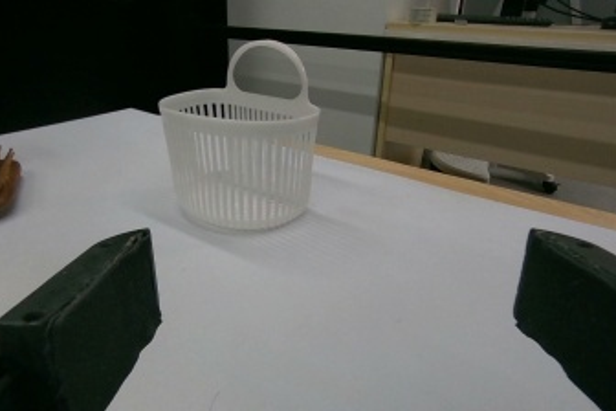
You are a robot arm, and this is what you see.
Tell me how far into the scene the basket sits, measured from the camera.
11.4 inches
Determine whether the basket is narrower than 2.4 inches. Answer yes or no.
no
